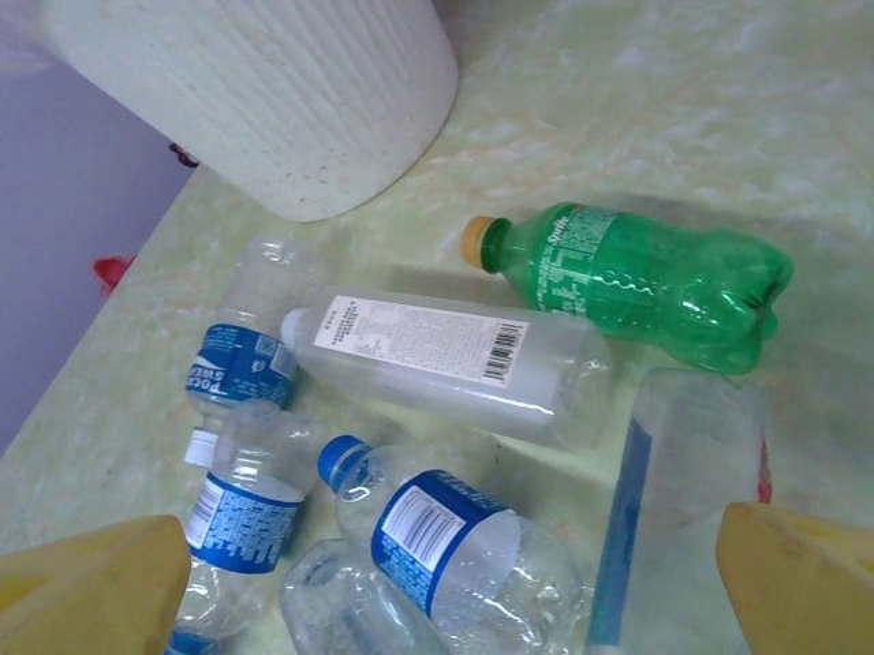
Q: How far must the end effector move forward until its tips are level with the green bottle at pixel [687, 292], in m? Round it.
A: 0.13 m.
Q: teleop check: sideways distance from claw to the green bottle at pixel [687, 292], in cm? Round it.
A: 10 cm right.
